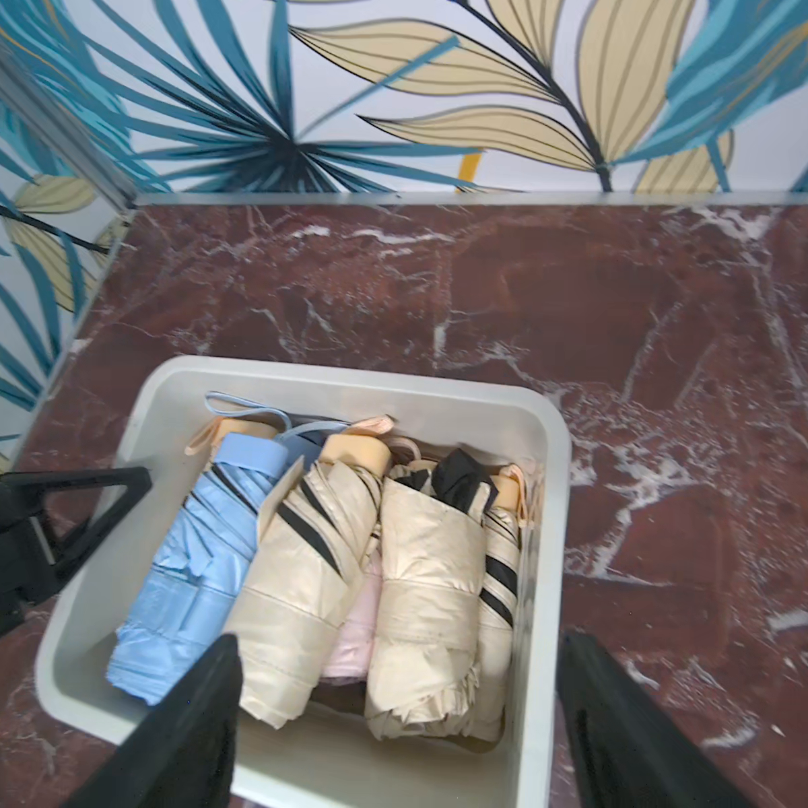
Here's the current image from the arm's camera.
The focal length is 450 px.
the storage box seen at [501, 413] fingertip range:
0.203 m
